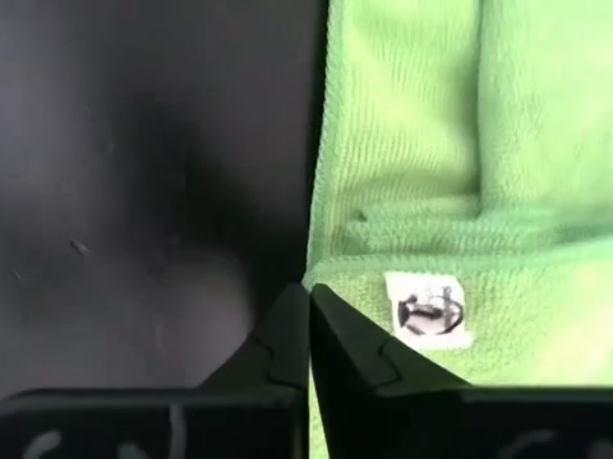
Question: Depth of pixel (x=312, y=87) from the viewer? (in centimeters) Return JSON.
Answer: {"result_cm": 12.8}

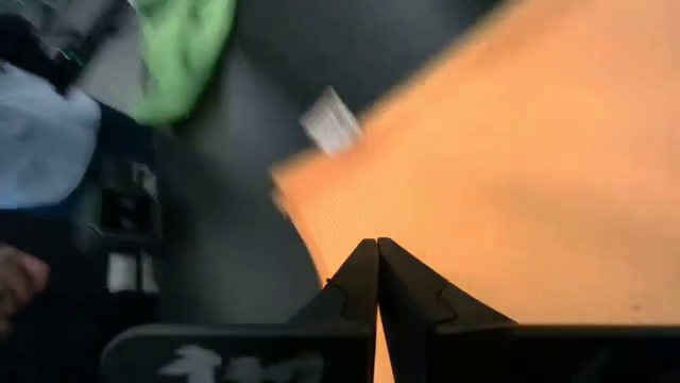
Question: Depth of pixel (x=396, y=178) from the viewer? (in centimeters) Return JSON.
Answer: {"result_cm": 15.3}

